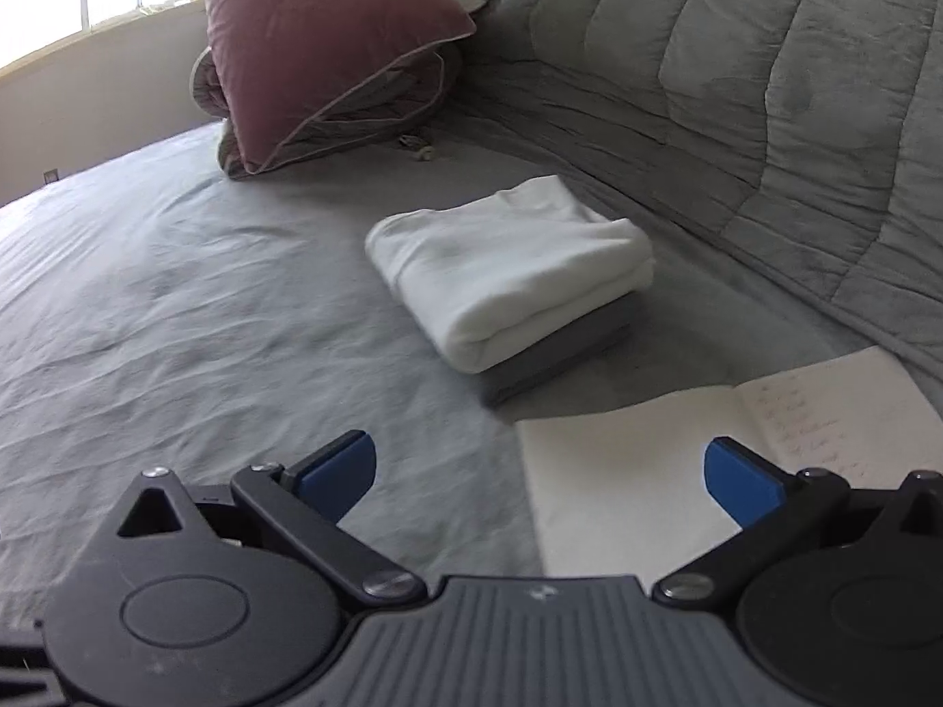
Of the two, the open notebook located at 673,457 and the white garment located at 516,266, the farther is the white garment.
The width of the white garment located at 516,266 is 17 centimeters.
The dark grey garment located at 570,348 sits 37 centimeters from the camera.
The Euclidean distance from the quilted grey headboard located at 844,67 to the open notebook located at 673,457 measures 36 centimeters.
